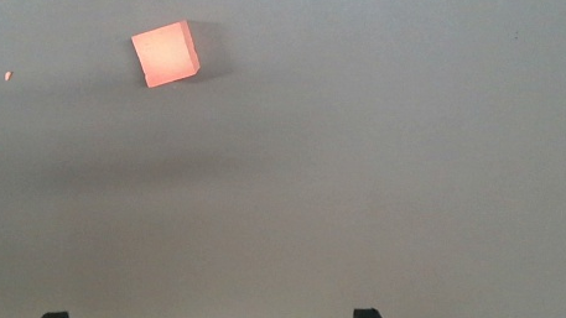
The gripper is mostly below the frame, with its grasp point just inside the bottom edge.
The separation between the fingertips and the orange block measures 0.430 meters.
